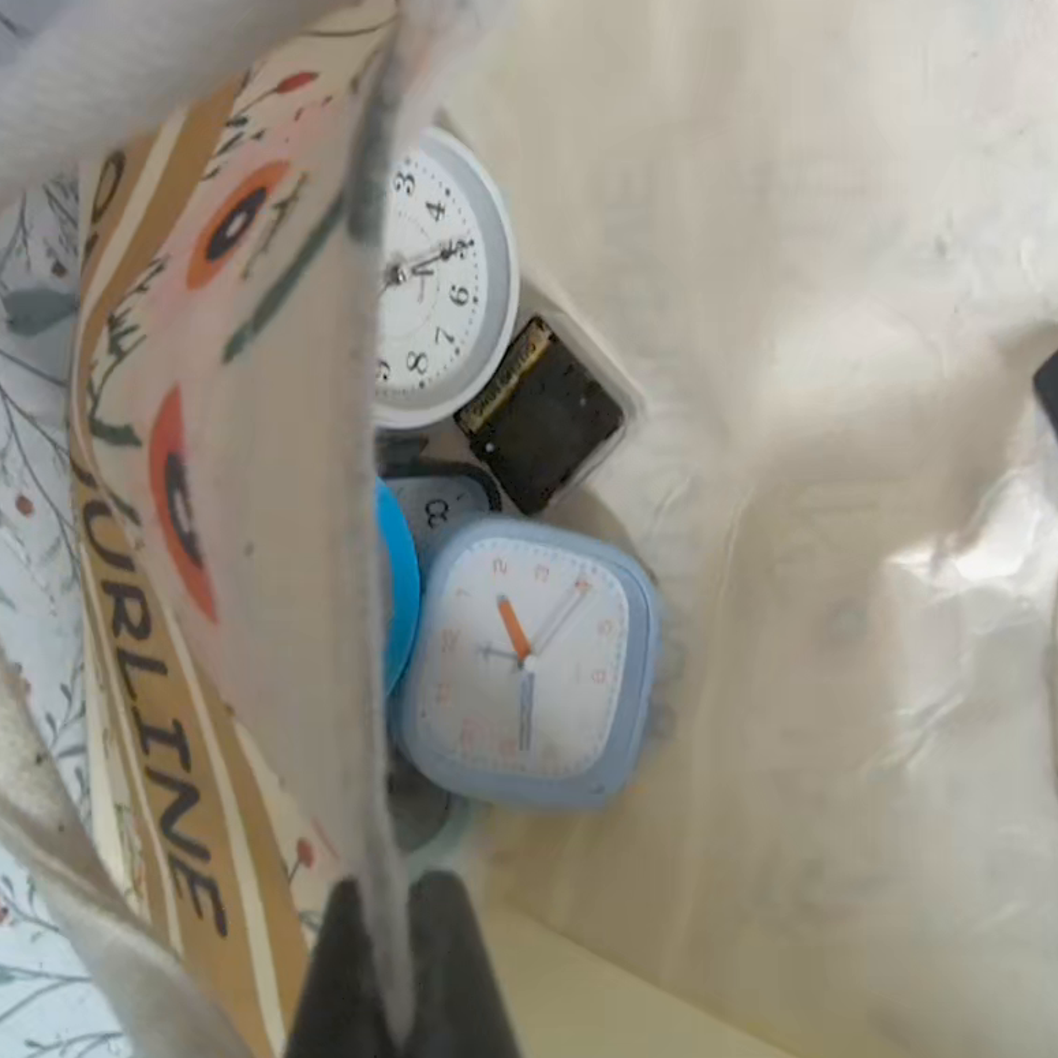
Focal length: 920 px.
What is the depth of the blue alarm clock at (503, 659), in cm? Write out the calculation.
Real span ≈ 8.3 cm
Opposite edges: (418, 642), (648, 689)
Span in the image = sqrt((648 - 418)^2 + (689 - 642)^2) = 235 px
Depth = focal length * real span / span in the image = 920 * 8.3 / 235 = 32.5 cm
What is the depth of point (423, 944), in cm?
8.0
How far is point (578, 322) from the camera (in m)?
0.360
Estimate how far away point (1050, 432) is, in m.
0.272
